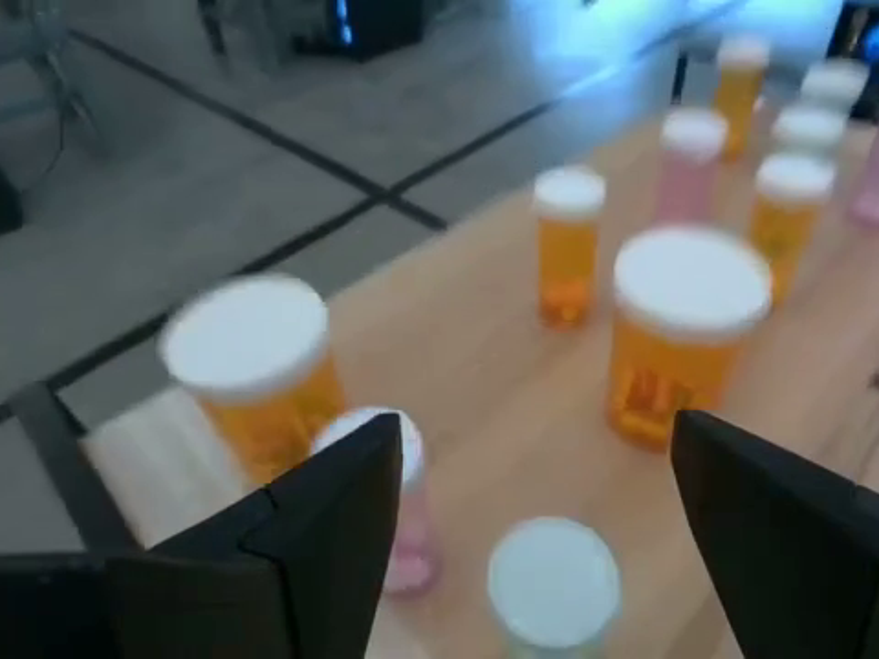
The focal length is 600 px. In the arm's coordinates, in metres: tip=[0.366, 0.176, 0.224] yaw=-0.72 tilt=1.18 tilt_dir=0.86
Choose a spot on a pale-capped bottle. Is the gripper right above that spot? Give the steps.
Pale-capped bottle: pixel (552, 577)
Going straight down, the gripper lands at: (533, 520)
Offset right in the image ≈ 0.003 m
Offset up in the image ≈ -0.012 m
Image right, in the arm's axes = (cos(yaw), sin(yaw)) = (cos(-0.72), sin(-0.72)) = (0.752, -0.659)
Image up, in the arm's axes = (-sin(yaw), cos(yaw)) = (0.659, 0.752)
Move = offset right × image right + offset up × image up = 0.003 × (0.752, -0.659) + (-0.012) × (0.659, 0.752) = (-0.006, -0.011) m
New position = tip + move = (0.366, 0.176) + (-0.006, -0.011) = (0.360, 0.165) m
Distance to move = √((-0.006)² + (-0.011)²) = 0.013 m
Lined up (within 0.02 m)? 0.013 < 0.02, so yes
